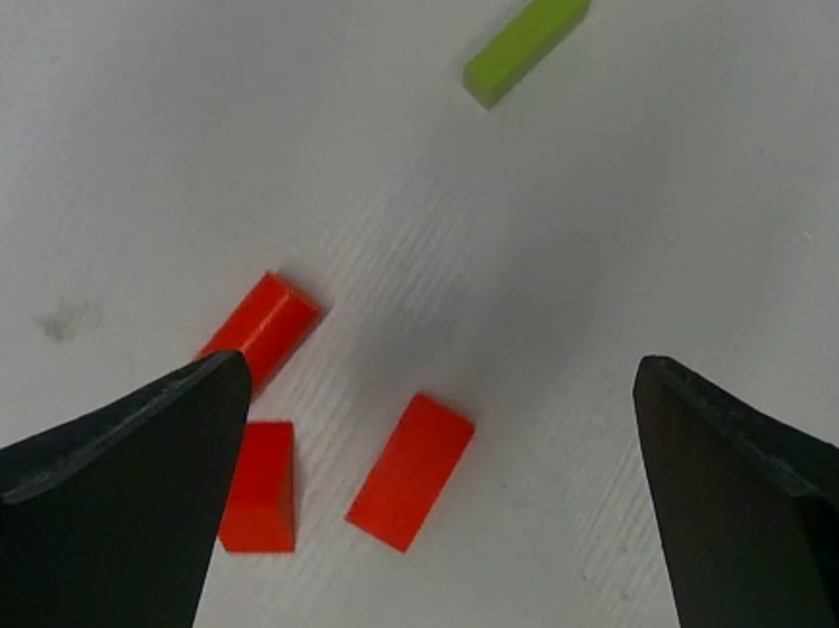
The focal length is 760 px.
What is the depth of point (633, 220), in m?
0.275
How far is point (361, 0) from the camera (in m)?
0.274
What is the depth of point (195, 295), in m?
0.273
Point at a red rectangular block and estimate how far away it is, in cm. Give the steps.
Pixel: (423, 451)
Endpoints: (374, 537), (446, 409)
Size in pixels = √((446 - 374)² + (537 - 409)²) = 147 px
Actual size ≈ 5.1 cm
Distance = focal length × actual size / size in pixels = 760 × 5.1 / 147 = 26.4 cm
